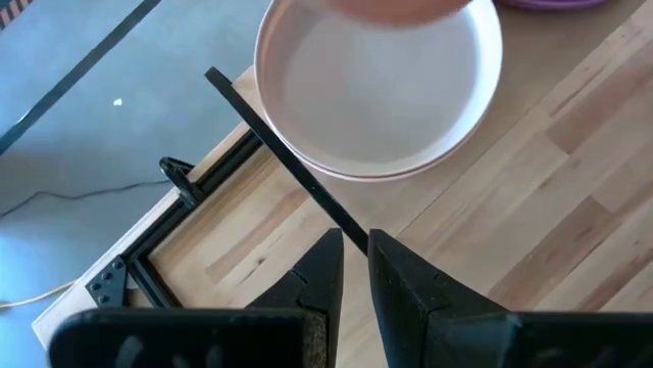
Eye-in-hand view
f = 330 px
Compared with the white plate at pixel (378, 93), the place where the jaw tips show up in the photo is lower.
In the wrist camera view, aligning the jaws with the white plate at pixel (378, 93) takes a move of 30 mm right and 35 mm up.
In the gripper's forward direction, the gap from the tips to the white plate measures 186 mm.
